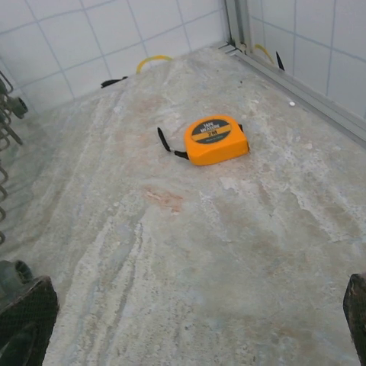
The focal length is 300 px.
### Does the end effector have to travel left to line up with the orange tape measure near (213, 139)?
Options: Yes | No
No

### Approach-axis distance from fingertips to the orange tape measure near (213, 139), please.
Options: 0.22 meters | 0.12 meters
0.22 meters

